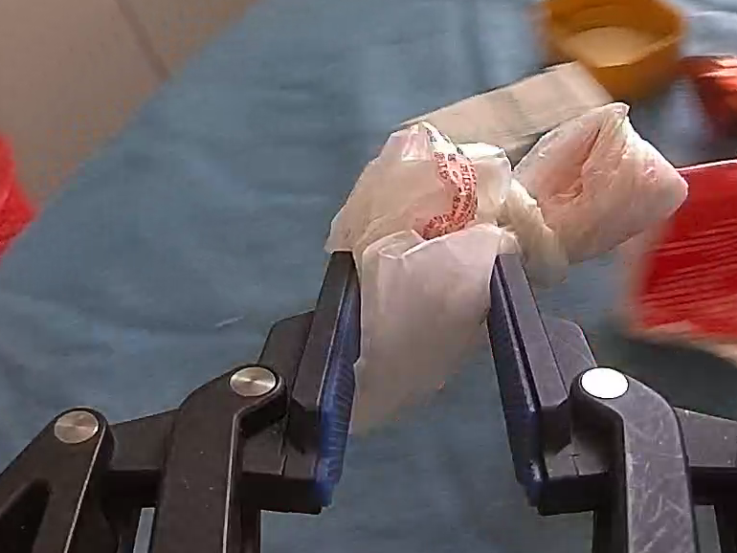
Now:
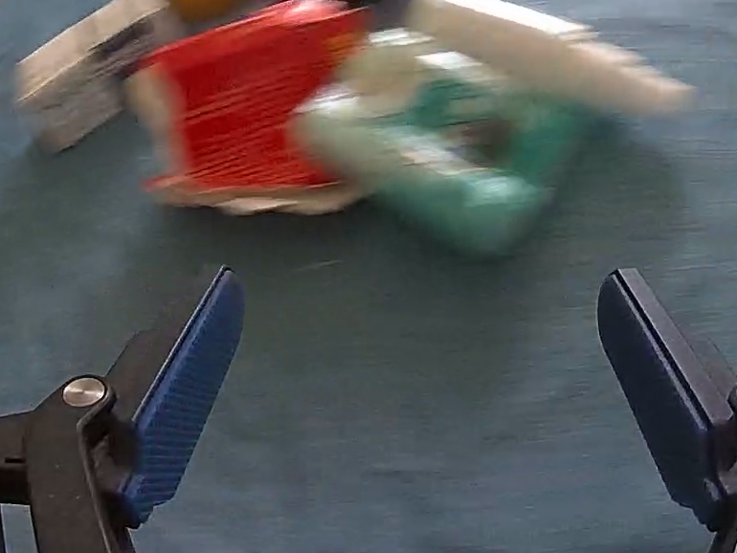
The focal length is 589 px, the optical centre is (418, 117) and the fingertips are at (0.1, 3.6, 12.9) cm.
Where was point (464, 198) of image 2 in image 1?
out of view
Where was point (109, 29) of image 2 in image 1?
[544, 116]
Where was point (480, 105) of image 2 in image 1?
out of view
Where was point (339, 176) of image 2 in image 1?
out of view
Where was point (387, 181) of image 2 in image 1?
out of view
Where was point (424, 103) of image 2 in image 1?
out of view
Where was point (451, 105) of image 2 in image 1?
out of view
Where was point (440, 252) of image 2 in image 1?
out of view
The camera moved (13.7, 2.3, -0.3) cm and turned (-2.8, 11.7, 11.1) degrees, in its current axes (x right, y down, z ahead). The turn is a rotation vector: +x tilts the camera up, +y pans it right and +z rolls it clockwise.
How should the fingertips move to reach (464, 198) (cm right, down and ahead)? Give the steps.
Match in image 1: out of view, so can't triangulate
Depth ≈ 16.8 cm
Right of the camera = (x − centre x) × depth / focal length = (464 − 418) × 16.8 / 589 = 1.3 cm
Down from the camera = (y − centre y) × depth / focal length = (198 − 117) × 16.8 / 589 = 2.3 cm
Offset = (right, down, depth) − fingertips = (1.3, 2.3, 16.8) − (0.1, 3.6, 12.9) = (1.2, -1.3, 3.9) cm
Would the fingertips close on that exact spot? no
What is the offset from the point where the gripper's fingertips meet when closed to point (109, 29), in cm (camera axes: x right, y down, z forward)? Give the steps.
Match in image 1: (544, 116)
Lens distortion: too large to triangulate
Depth ≈ 23.3 cm
Right of the camera ≈ -13.7 cm
Down from the camera ≈ -3.9 cm
Offset = (right, down, depth) − fingertips = (-13.7, -3.9, 23.3) − (0.1, 3.6, 12.9) = (-13.8, -7.5, 10.4) cm
Would the fingertips close on that exact spot? no
